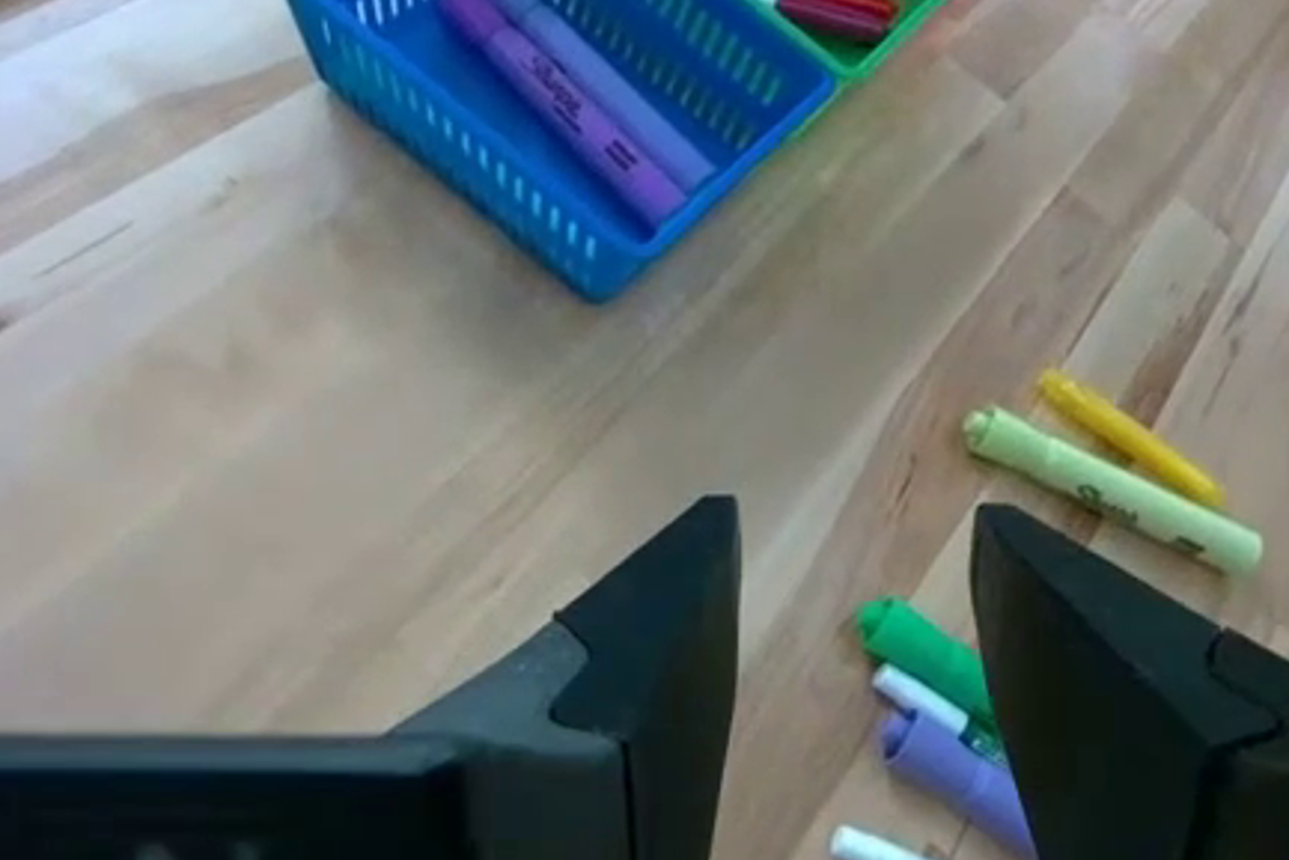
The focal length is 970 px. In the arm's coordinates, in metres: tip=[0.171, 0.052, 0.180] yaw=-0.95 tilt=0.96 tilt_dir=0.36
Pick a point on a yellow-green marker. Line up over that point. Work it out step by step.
Yellow-green marker: pixel (1001, 435)
Spot straight below the gripper: (588, 802)
Error right in the picture ≈ 0.130 m
Error up in the picture ≈ 0.126 m
Picture right, in the arm's axes = (cos(yaw), sin(yaw)) = (cos(-0.95), sin(-0.95)) = (0.582, -0.813)
Picture up, in the arm's axes = (-sin(yaw), cos(yaw)) = (0.813, 0.582)
Move = error right · picture right + error up · picture up = 0.130 · (0.582, -0.813) + 0.126 · (0.813, 0.582) = (0.178, -0.032) m
Goal = tip + move = (0.171, 0.052) + (0.178, -0.032) = (0.349, 0.020) m
Distance to move = √(0.178² + (-0.032)²) = 0.181 m
Already lined up (within 0.02 m)? 0.181 ≥ 0.02, so no
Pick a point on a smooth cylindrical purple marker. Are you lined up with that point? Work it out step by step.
Smooth cylindrical purple marker: pixel (671, 150)
Spot straight below the gripper: (588, 802)
Error right in the picture ≈ 0.001 m
Error up in the picture ≈ 0.211 m
Picture right, in the arm's axes = (cos(yaw), sin(yaw)) = (cos(-0.95), sin(-0.95)) = (0.582, -0.813)
Picture up, in the arm's axes = (-sin(yaw), cos(yaw)) = (0.813, 0.582)
Move = error right · picture right + error up · picture up = 0.001 · (0.582, -0.813) + 0.211 · (0.813, 0.582) = (0.172, 0.122) m
Goal = tip + move = (0.171, 0.052) + (0.172, 0.122) = (0.343, 0.174) m
Distance to move = √(0.172² + 0.122²) = 0.211 m
Lined up (within 0.02 m)? 0.211 ≥ 0.02, so no
